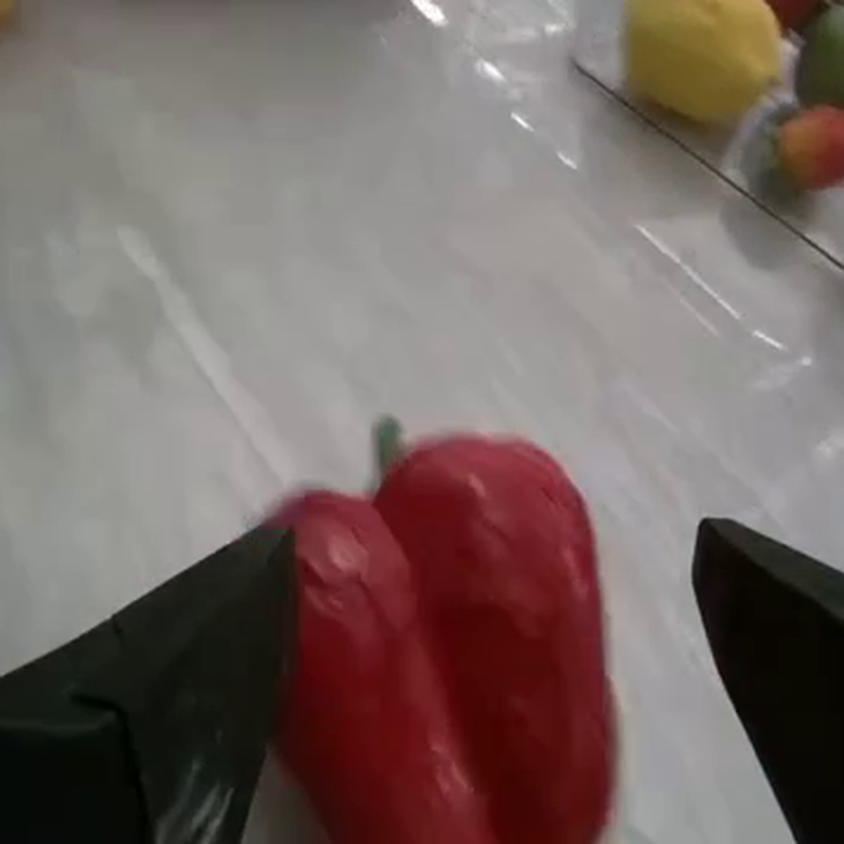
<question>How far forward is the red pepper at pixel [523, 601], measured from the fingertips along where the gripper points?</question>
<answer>1.5 centimetres</answer>
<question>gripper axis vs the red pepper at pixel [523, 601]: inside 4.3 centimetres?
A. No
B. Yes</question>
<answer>B.</answer>
